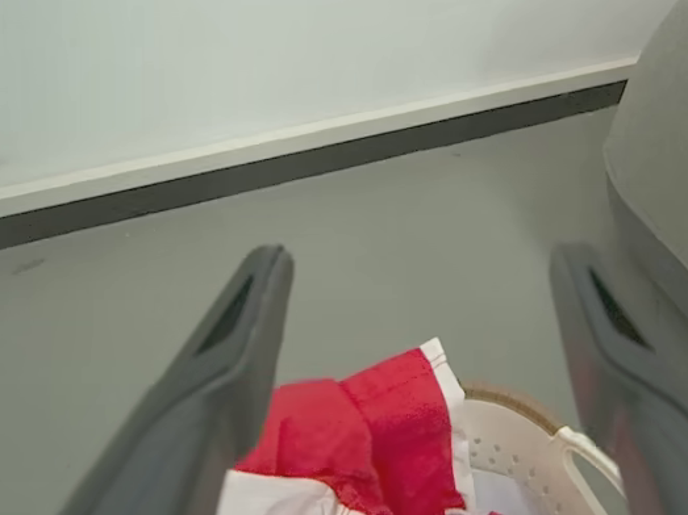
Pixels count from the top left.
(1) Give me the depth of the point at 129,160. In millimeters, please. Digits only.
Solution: 646
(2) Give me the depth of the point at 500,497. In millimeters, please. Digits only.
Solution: 431
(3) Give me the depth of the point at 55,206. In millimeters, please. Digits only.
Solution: 653
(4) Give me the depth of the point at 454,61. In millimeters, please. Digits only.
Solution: 692
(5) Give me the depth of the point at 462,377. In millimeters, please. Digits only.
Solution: 569
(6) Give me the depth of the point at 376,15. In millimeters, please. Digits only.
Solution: 621
